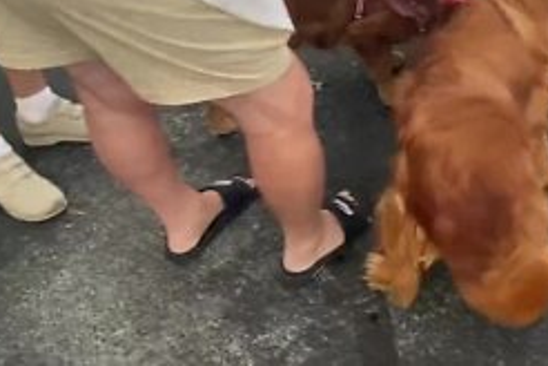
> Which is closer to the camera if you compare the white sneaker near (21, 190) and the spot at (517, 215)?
spot at (517, 215)
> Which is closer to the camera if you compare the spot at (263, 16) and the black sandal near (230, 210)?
spot at (263, 16)
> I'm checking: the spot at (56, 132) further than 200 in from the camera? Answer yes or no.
no
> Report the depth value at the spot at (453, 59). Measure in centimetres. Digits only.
297.2
